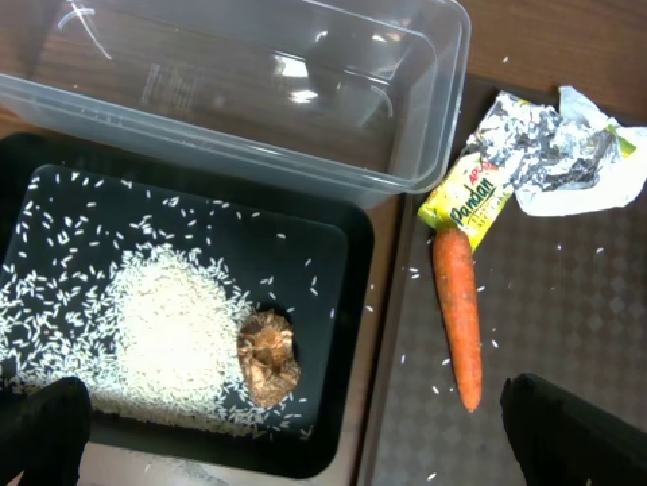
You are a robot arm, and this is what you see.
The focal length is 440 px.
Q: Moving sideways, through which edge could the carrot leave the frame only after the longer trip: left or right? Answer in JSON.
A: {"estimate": "left"}
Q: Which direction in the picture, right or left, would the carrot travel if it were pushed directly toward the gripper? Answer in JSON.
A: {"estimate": "left"}
